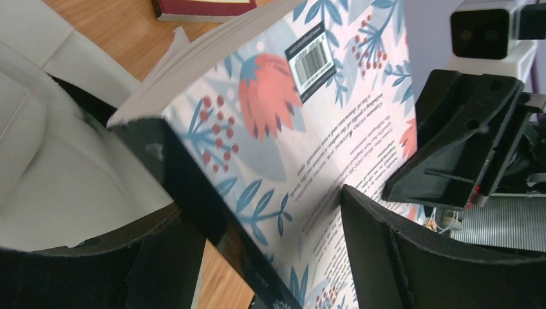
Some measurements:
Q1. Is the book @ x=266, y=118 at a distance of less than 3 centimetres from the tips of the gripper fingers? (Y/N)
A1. N

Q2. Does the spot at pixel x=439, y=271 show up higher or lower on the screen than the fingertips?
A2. lower

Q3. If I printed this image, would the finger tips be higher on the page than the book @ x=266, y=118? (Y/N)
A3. N

